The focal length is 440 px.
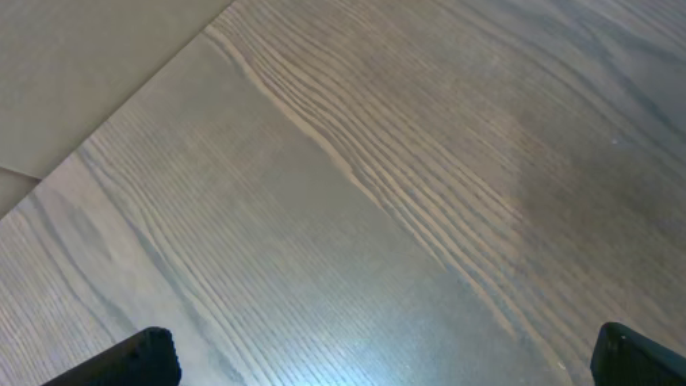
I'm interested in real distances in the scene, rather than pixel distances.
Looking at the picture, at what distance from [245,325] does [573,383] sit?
0.28 m

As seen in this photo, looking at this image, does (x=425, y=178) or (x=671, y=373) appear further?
(x=425, y=178)

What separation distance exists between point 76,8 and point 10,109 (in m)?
0.12

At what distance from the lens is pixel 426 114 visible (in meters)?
0.42

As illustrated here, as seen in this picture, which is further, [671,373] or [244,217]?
[244,217]

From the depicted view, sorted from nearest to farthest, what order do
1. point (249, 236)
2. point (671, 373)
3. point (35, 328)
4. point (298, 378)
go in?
point (671, 373) < point (298, 378) < point (249, 236) < point (35, 328)

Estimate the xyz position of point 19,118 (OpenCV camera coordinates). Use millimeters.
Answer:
(-312, -72, 446)

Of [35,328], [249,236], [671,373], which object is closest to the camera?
[671,373]

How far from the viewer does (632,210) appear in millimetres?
346

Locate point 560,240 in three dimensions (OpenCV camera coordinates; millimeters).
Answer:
(182, 40, 354)

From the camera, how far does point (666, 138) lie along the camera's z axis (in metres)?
0.35

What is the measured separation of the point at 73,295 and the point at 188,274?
12.7cm

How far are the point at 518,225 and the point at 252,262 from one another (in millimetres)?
243

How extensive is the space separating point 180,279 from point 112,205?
11.8cm

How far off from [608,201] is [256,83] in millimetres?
358

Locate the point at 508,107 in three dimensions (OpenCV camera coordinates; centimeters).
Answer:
(15.3, -7.9, 39.7)

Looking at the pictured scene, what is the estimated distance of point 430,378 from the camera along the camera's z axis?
35.1 centimetres

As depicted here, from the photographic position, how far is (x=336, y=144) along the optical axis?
16.96 inches

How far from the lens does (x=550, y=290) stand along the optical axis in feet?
1.13

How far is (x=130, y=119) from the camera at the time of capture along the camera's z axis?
1.641 ft

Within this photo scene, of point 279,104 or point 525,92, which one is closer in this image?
point 525,92

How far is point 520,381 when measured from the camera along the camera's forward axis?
333 mm

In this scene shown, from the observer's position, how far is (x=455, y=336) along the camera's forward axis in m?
0.35
